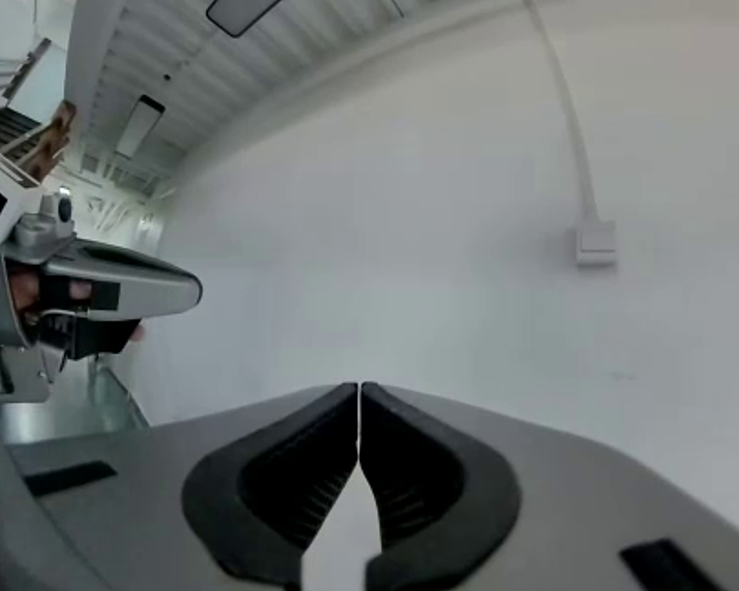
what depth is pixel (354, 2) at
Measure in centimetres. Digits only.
95.1
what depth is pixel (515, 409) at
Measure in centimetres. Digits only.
54.6
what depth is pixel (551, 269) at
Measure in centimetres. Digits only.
54.6
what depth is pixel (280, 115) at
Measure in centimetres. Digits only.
140.9
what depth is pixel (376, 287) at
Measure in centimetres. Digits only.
80.2
